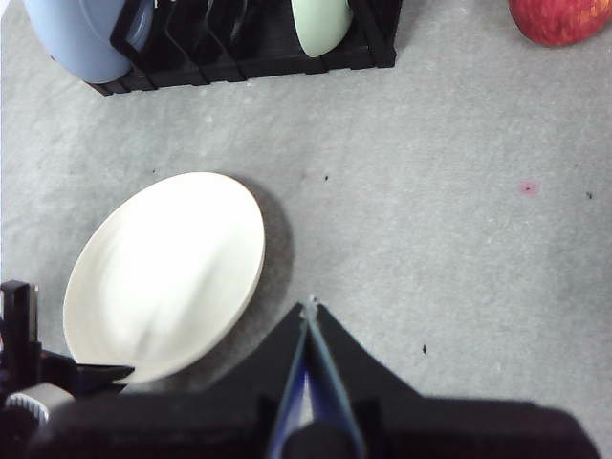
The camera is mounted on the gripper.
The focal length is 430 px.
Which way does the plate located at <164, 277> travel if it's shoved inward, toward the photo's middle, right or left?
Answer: right
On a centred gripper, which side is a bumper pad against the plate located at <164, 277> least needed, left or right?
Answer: right
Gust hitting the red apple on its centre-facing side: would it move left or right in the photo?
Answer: right
